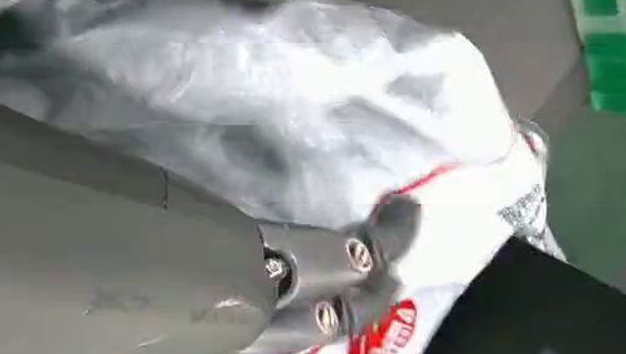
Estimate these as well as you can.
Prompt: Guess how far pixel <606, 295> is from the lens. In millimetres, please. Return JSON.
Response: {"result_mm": 282}

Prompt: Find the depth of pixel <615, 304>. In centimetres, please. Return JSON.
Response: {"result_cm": 27.8}

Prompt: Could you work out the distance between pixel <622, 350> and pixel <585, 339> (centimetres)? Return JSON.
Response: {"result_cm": 1.8}

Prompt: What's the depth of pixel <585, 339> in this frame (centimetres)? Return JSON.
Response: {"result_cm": 27.9}

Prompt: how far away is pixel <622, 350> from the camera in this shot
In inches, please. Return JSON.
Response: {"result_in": 10.5}

